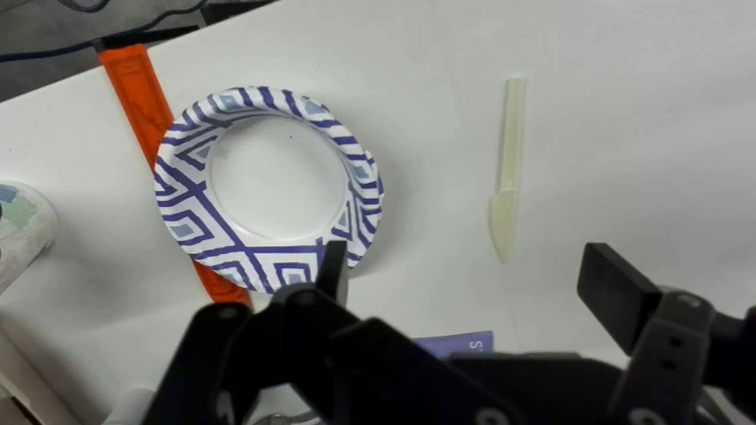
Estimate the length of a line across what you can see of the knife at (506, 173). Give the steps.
True size ≈ 14.4 cm
Opposite edges: (500, 260), (513, 78)
Size in the image = sqrt((513 - 500)^2 + (260 - 78)^2) = 182 px
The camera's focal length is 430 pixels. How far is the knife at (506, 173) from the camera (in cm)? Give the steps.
Depth = focal length * true size / size in the image = 430 * 14.4 / 182 = 34.0 cm
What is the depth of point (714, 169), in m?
0.321
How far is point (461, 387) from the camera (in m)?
0.075
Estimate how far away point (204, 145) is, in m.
0.296
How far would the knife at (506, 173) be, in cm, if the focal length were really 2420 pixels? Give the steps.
Depth = focal length * true size / size in the image = 2420 * 14.4 / 182 = 191.5 cm
